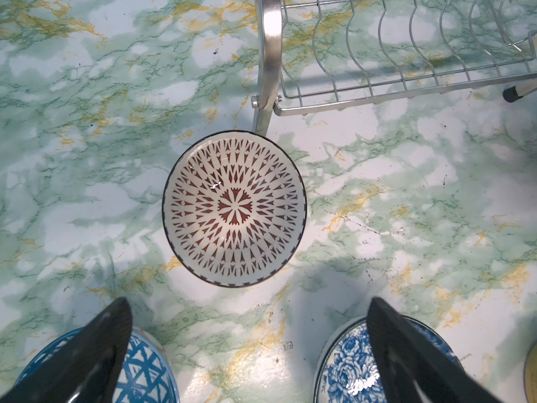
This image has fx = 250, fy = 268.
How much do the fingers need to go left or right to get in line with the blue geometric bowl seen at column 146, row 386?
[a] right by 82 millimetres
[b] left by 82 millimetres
b

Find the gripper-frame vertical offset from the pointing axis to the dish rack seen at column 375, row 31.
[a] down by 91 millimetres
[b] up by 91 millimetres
b

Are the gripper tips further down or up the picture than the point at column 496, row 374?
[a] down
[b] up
b

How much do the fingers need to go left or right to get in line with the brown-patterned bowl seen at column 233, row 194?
left by 10 millimetres

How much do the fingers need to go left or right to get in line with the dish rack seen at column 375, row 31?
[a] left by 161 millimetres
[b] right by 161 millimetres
b

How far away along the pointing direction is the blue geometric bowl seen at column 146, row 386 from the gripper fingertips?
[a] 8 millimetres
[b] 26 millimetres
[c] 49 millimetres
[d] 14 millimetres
c

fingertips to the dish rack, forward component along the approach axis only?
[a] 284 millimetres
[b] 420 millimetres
a

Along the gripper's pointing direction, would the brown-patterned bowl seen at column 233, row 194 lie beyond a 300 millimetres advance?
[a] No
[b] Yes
a

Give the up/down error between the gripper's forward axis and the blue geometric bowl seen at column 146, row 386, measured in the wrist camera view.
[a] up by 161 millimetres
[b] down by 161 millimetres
b

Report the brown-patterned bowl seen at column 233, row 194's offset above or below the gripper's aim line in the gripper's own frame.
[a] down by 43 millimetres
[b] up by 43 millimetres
a

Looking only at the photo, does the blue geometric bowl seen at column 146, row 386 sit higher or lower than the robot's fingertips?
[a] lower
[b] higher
a

